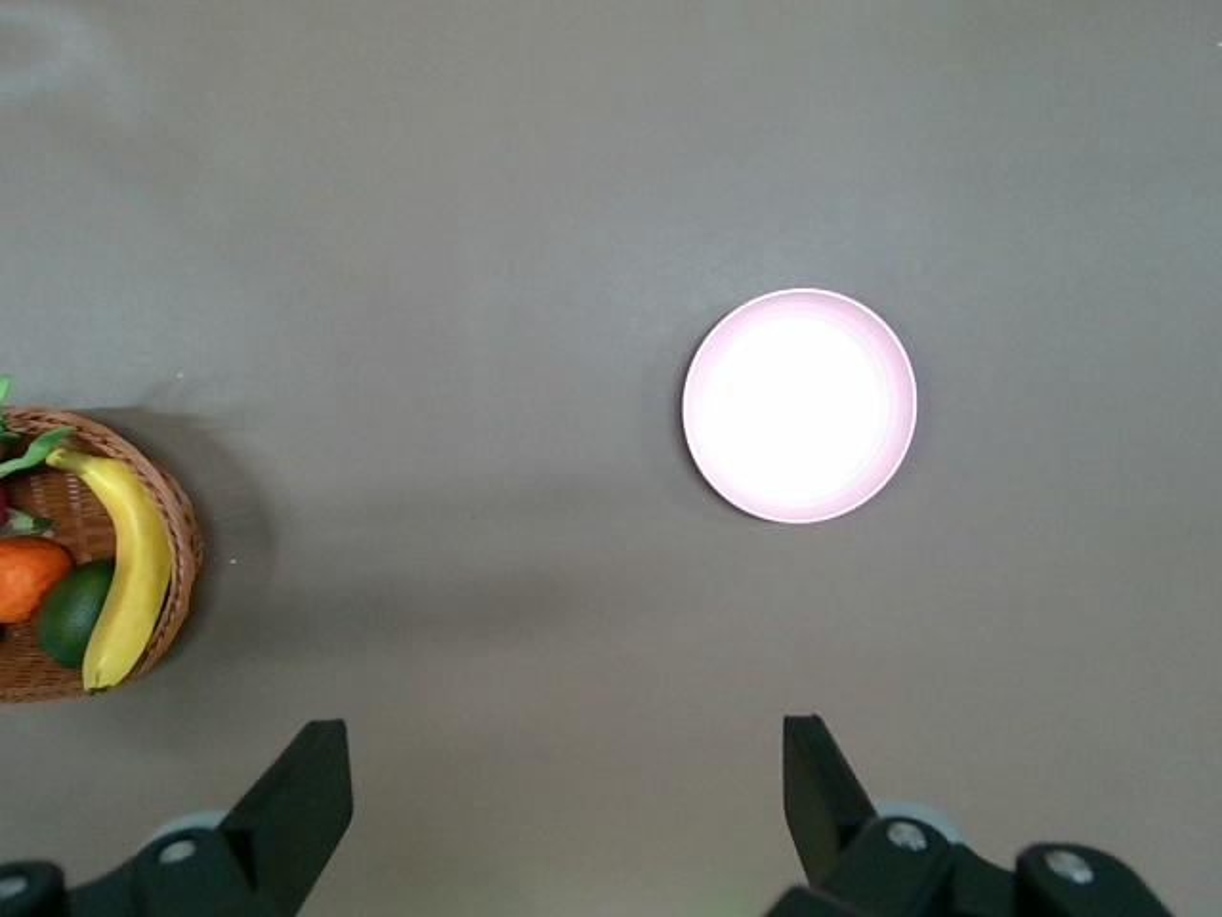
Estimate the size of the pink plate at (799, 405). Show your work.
Real span ≈ 20.0 cm
Edges: (684, 435), (913, 377)
Span in the image = √((913 - 684)² + (435 - 377)²) = 236 px
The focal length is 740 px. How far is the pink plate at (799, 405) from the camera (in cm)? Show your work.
Depth = focal length · real span / span in the image = 740 · 20.0 / 236 = 62.7 cm
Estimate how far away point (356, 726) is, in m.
0.685
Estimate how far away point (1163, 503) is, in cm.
64.6
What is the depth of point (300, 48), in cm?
61.6
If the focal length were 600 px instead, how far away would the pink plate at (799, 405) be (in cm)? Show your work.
Depth = focal length · real span / span in the image = 600 · 20.0 / 236 = 50.8 cm
